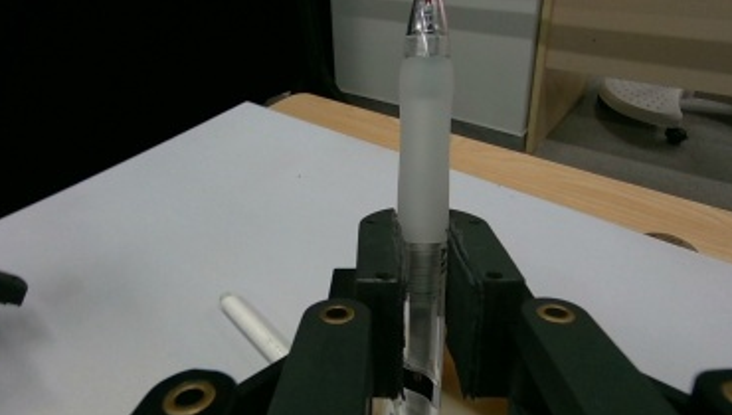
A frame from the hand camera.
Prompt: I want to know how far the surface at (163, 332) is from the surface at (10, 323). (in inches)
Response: 5.2

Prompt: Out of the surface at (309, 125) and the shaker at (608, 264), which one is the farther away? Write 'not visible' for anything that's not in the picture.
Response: not visible

